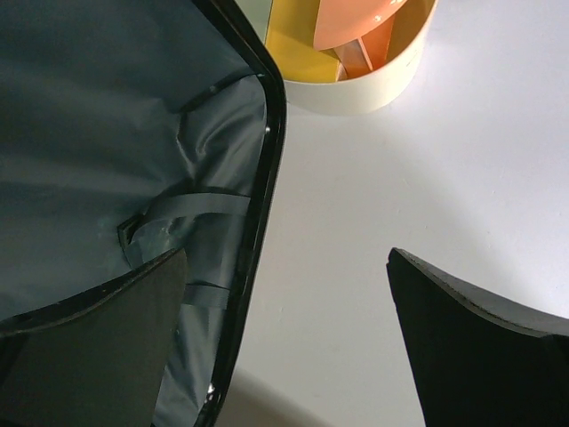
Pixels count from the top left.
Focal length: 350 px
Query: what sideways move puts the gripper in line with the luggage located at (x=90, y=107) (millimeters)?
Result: It comes to 152 mm to the left.
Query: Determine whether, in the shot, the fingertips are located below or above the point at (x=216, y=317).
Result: The fingertips appear above the point at (x=216, y=317) in the shot.
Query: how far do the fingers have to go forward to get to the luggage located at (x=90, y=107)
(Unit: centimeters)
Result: Close to 15.1 cm.
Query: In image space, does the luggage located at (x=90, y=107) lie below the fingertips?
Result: No.
